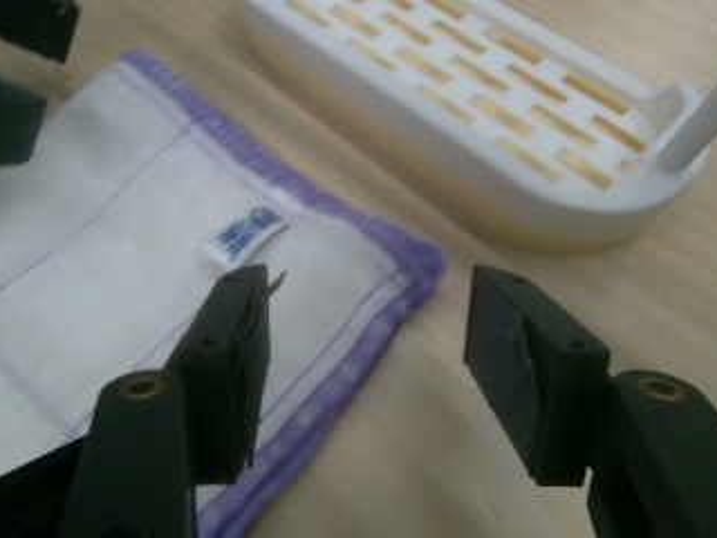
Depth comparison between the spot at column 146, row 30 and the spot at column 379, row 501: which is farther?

The spot at column 146, row 30.

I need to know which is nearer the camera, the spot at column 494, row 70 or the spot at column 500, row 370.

The spot at column 500, row 370.

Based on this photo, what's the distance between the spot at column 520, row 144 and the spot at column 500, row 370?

8.7 cm.

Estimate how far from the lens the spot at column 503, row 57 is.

16.5 cm.

